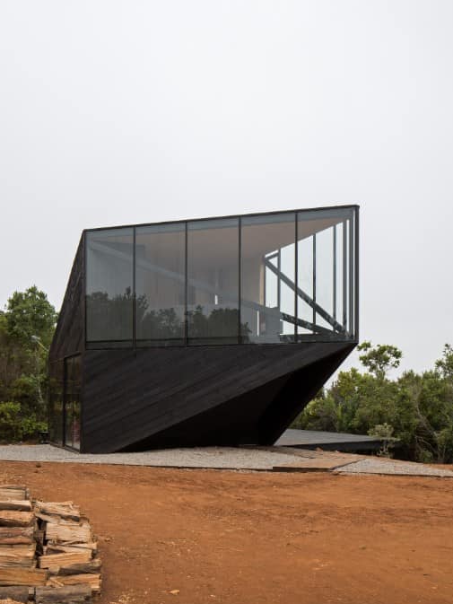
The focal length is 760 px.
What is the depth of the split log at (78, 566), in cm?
523.8
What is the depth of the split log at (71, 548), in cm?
548.0
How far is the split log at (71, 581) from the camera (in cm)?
510.5
